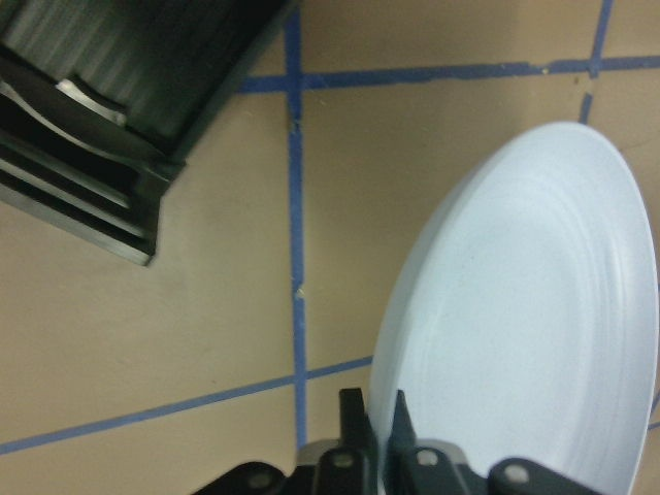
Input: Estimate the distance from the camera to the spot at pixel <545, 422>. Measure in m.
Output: 0.242
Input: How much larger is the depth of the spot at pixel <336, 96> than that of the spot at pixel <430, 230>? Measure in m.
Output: 0.159
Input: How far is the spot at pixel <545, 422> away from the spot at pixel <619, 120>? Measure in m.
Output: 0.293
